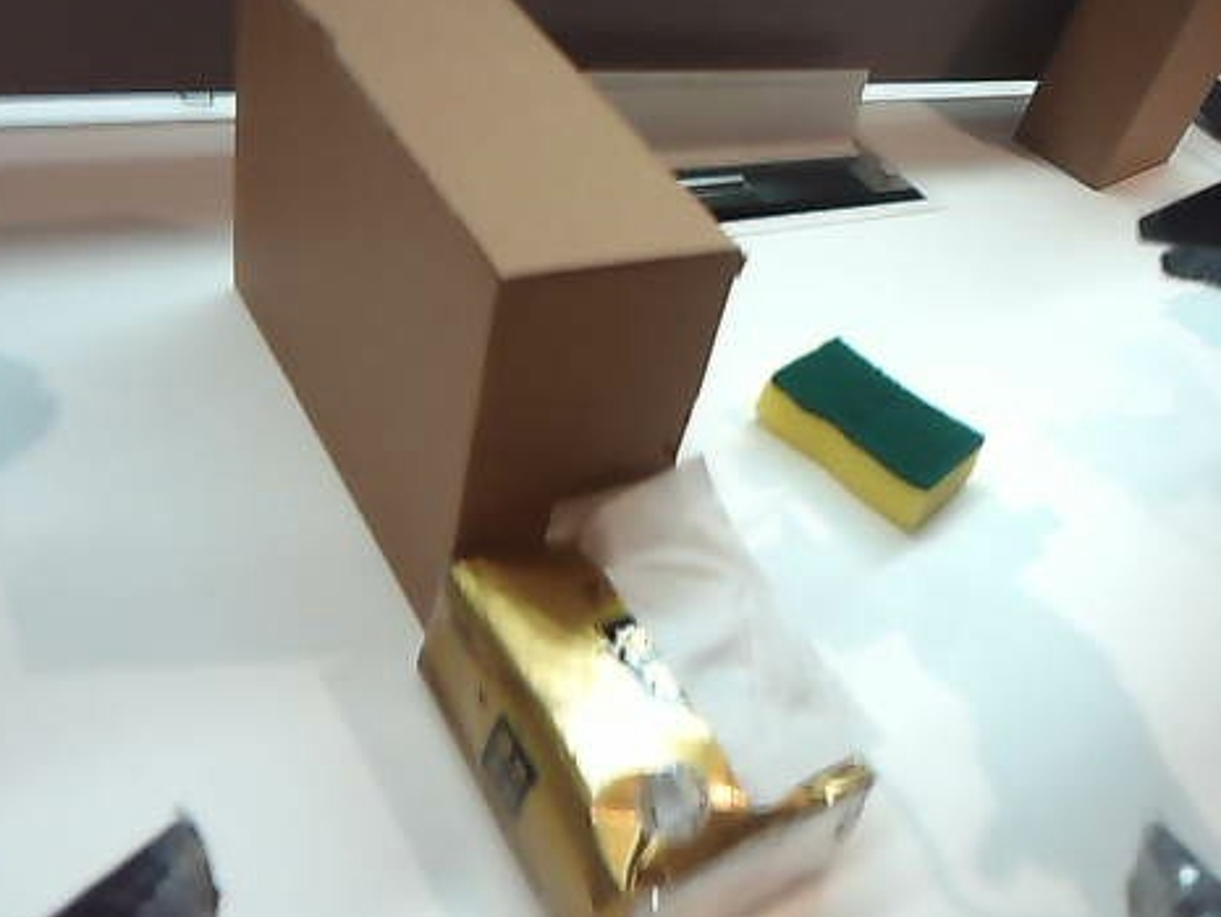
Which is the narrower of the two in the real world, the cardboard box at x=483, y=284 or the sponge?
the sponge
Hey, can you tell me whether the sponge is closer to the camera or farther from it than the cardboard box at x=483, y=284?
farther
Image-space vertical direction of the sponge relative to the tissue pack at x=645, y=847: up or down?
up
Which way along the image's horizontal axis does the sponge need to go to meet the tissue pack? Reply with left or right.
left
